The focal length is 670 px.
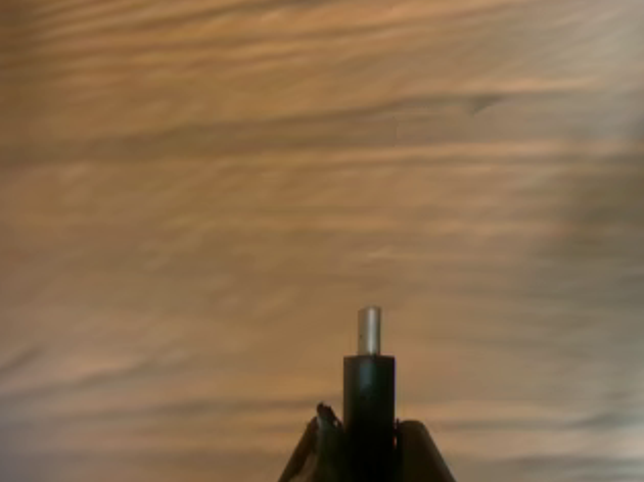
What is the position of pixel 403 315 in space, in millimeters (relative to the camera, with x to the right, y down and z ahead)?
(26, 23, 203)

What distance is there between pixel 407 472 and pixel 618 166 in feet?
0.36

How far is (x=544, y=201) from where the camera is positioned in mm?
167

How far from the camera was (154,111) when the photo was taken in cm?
23.0

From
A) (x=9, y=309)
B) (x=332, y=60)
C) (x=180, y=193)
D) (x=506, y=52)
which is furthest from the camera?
(x=9, y=309)

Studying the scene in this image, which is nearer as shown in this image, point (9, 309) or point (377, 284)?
point (377, 284)

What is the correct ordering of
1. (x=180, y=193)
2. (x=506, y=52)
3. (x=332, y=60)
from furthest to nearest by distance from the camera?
(x=180, y=193), (x=332, y=60), (x=506, y=52)

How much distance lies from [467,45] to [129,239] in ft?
0.50

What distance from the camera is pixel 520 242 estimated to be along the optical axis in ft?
0.57

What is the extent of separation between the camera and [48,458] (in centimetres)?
34.7

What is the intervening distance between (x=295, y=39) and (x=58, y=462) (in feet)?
0.84

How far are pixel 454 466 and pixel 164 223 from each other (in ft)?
0.43

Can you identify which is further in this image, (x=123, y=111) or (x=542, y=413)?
(x=123, y=111)

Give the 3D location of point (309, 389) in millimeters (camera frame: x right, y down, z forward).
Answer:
(-4, 51, 235)

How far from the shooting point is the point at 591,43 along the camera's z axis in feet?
0.49

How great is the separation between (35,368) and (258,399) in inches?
5.17

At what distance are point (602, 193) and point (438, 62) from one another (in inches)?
2.12

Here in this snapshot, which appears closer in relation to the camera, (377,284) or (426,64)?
(426,64)

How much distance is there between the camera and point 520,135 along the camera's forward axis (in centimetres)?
16.5

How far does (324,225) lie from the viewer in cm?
20.8

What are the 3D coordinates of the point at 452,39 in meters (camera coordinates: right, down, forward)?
(0.034, -0.052, 0.166)

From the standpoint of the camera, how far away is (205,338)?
25.5 centimetres

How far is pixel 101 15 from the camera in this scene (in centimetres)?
22.8
